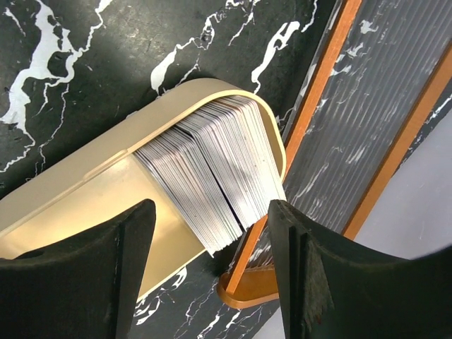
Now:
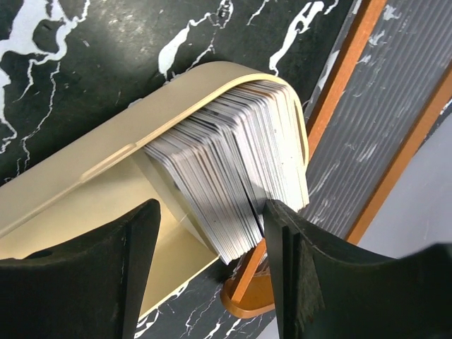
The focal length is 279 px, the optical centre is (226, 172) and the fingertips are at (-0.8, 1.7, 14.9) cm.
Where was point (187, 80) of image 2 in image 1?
[174, 95]
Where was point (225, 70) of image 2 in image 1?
[207, 86]
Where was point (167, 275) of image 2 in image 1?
[162, 263]
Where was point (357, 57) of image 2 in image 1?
[329, 70]
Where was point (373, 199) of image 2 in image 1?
[366, 199]
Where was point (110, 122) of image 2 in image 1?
[109, 132]
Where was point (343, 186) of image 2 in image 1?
[333, 187]
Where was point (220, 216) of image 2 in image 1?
[200, 212]
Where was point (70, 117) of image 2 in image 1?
[78, 128]
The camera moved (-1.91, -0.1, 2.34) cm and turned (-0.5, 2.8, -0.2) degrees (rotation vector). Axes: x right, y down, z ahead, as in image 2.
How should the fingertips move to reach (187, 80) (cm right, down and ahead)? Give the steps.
Same point in image 1: (174, 95)
Lens distortion: small
With the camera's turn undone = (174, 95) rotated by (0.5, -2.8, 0.2) degrees = (160, 91)
Shift in x = 160 - 187 = -27 px
Pixels from centre = 160 - 226 = -66 px
Depth = (focal length × move right - pixels from centre × move ahead) / shift = (279 × (-1.91) - (-66) × 2.34) / (-27) = (-532.89 - (-154.44)) / (-27) = -378.45 / (-27) = 14.0 cm
Right of the camera = (x - centre x) × depth / focal length = (187 - 226) × 14.0 / 279 = -2.0 cm
Down from the camera = (y - centre y) × depth / focal length = (80 - 172) × 14.0 / 279 = -4.6 cm
From the fingertips = (right, down, depth) - fingertips = (-2.0, -4.6, 14.0) - (-0.8, 1.7, 14.9) = (-1.2, -6.3, -0.9) cm
Between the fingers? no
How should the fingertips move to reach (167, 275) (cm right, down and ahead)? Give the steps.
Same point in image 1: (162, 263)
Lens distortion: small
With the camera's turn undone = (162, 263) rotated by (0.5, -2.8, 0.2) degrees = (147, 261)
Shift in x = 147 - 167 = -20 px
Pixels from centre = 147 - 226 = -79 px
Depth = (focal length × move right - pixels from centre × move ahead) / shift = (279 × (-1.91) - (-79) × 2.34) / (-20) = (-532.89 - (-184.86)) / (-20) = -348.03 / (-20) = 17.4 cm
Right of the camera = (x - centre x) × depth / focal length = (167 - 226) × 17.4 / 279 = -3.7 cm
Down from the camera = (y - centre y) × depth / focal length = (275 - 172) × 17.4 / 279 = 6.4 cm
From the fingertips = (right, down, depth) - fingertips = (-3.7, 6.4, 17.4) - (-0.8, 1.7, 14.9) = (-2.9, 4.7, 2.5) cm
Between the fingers? no
